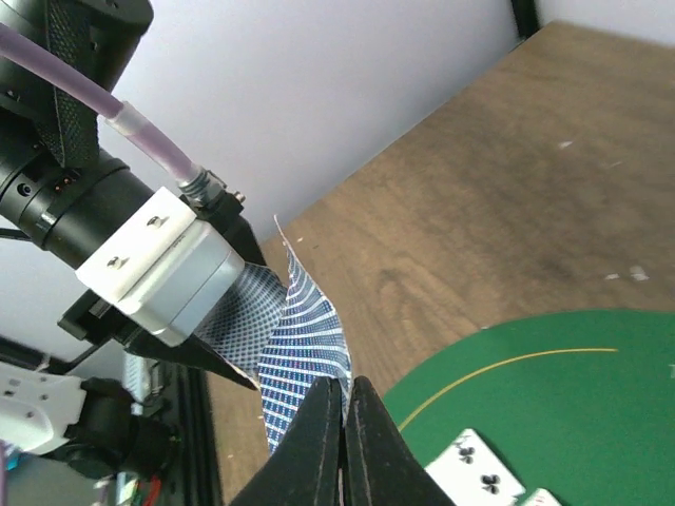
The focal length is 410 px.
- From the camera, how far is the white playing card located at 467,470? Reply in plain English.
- It's about 331 millimetres away.
